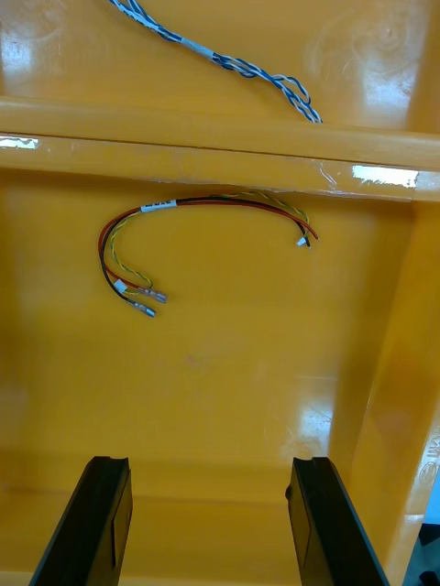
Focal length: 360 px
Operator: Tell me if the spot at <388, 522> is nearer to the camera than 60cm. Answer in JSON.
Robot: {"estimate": true}
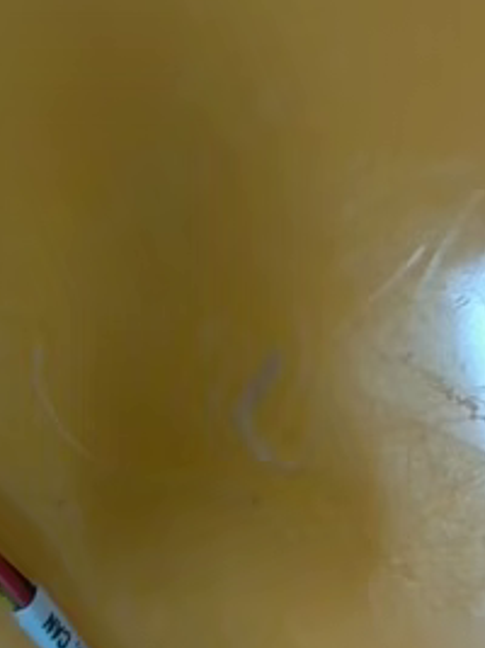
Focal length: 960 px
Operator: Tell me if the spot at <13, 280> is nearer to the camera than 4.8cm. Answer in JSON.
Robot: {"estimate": false}
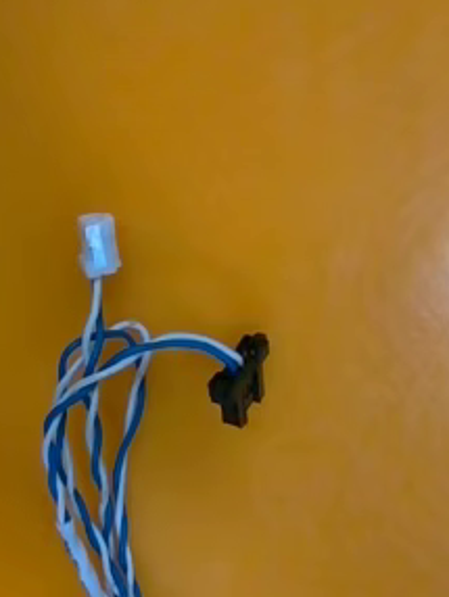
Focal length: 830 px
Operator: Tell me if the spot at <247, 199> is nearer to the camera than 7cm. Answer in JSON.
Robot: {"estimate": false}
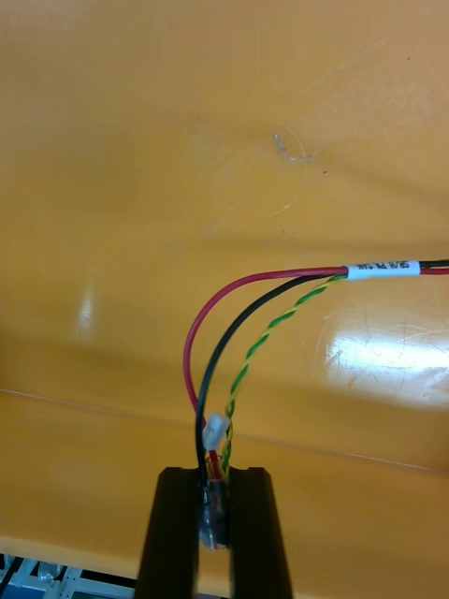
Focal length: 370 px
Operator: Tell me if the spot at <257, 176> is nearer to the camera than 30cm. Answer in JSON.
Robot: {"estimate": true}
